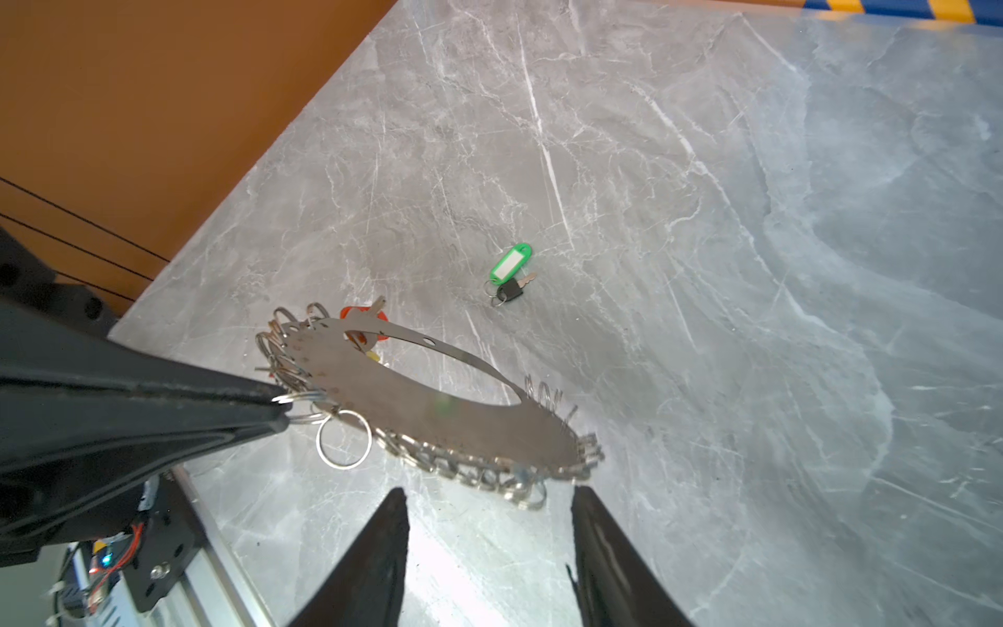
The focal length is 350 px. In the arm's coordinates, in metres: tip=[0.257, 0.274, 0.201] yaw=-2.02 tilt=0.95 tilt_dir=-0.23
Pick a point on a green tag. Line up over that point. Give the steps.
Green tag: at (510, 265)
Spot straight below the gripper: (560, 489)
Gap right in the image ≈ -0.030 m
Gap up in the image ≈ 0.180 m
Image right, in the arm's axes = (cos(yaw), sin(yaw)) = (cos(-2.02), sin(-2.02)) = (-0.434, -0.901)
Image up, in the arm's axes = (-sin(yaw), cos(yaw)) = (0.901, -0.434)
Move = gap right · image right + gap up · image up = -0.030 · (-0.434, -0.901) + 0.180 · (0.901, -0.434) = (0.175, -0.051) m
Goal = tip + move = (0.257, 0.274) + (0.175, -0.051) = (0.432, 0.223) m
Length of the move = √(0.175² + (-0.051)²) = 0.182 m
Lined up to begin with (within 0.02 m)? 0.182 ≥ 0.02, so no
